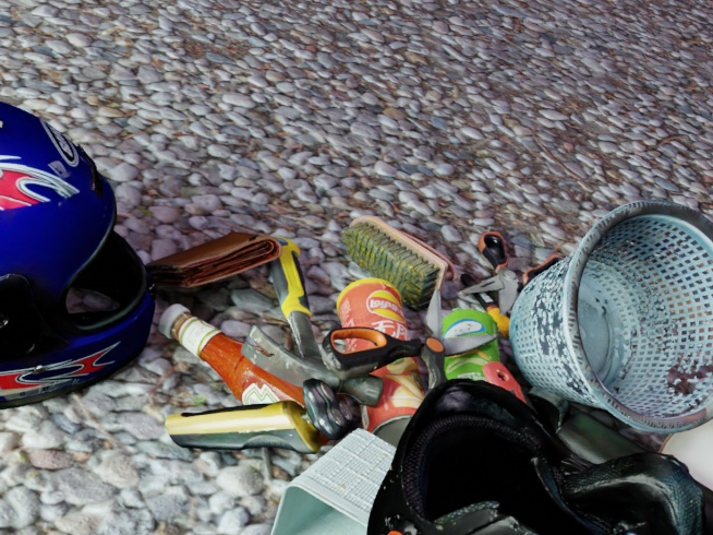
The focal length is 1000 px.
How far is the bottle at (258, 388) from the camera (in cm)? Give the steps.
Opposite edges: (161, 317), (348, 418)
True size across the view ≈ 20.5 cm
Size in the image = √((348 - 161)² + (418 - 317)²) = 213 px
Depth = focal length · true size / size in the image = 1000 · 20.5 / 213 = 96.2 cm
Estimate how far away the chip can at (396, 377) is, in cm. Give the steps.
Opposite edges: (349, 283), (397, 443)
True size across the view ≈ 16.9 cm
Size in the image = √((397 - 349)² + (443 - 283)²) = 167 px
Depth = focal length · true size / size in the image = 1000 · 16.9 / 167 = 101.2 cm
